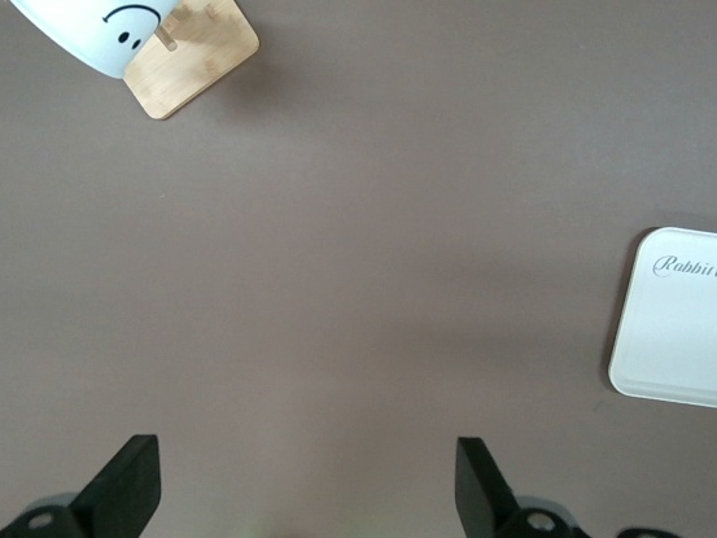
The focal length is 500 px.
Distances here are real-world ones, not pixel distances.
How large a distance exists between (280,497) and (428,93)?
0.570 m

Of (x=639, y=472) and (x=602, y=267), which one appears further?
(x=639, y=472)

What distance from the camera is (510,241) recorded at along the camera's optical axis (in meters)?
0.637

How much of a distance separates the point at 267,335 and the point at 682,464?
587 millimetres

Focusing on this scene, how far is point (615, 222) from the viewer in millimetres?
634

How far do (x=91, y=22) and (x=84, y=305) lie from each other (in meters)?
0.423

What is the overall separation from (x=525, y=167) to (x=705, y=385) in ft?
1.232

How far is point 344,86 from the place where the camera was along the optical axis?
604 mm

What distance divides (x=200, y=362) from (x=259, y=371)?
0.080 meters

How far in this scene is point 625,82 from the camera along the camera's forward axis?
606 millimetres

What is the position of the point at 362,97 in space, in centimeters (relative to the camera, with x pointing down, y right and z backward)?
(-20.6, 0.4, -60.6)

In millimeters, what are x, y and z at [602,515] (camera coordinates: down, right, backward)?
(342, 338, -701)

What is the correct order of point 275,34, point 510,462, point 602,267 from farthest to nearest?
point 510,462 → point 602,267 → point 275,34

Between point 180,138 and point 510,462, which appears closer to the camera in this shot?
point 180,138

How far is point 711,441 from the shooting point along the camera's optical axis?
2.243 feet

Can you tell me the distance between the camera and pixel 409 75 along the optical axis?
1.978 feet

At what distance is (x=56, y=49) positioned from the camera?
0.592 metres

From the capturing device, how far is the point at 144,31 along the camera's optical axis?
35.7 centimetres

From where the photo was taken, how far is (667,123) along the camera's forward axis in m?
0.615

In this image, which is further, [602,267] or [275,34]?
[602,267]

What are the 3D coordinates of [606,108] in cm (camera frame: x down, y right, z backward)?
(-19.3, 29.6, -61.1)

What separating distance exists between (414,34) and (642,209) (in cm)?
35.2

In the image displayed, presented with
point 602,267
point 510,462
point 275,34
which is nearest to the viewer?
point 275,34
